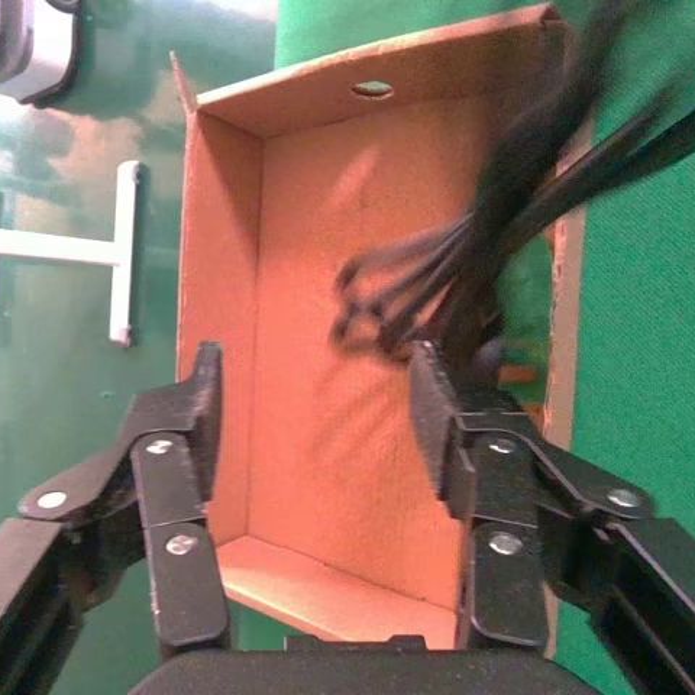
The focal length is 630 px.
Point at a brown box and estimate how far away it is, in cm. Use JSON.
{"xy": [330, 162], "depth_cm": 31.5}
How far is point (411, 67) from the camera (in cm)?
24.6
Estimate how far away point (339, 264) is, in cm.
31.6
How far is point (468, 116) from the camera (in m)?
0.27
